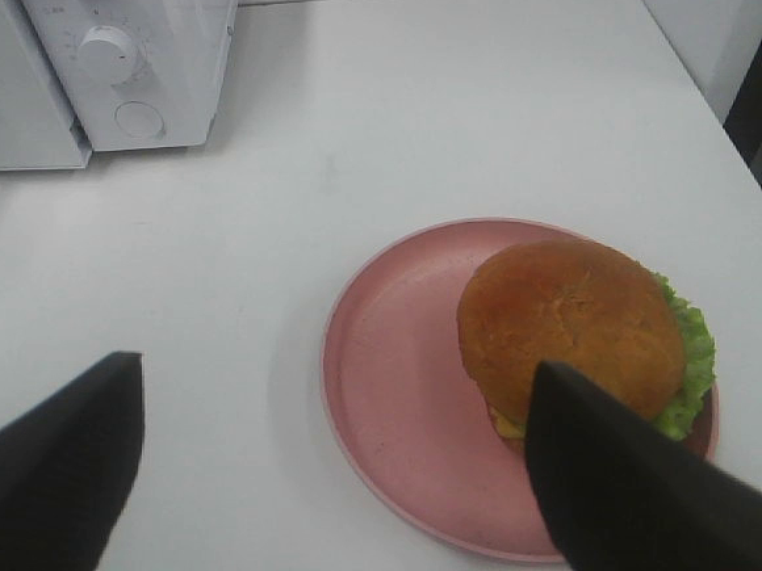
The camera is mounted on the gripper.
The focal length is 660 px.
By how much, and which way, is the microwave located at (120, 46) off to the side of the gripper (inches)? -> Approximately 6 inches left.
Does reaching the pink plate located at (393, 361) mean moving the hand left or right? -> Right, that's it.
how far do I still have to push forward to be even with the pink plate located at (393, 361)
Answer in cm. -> Roughly 22 centimetres.
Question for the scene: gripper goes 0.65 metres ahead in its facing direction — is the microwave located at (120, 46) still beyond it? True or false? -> False.
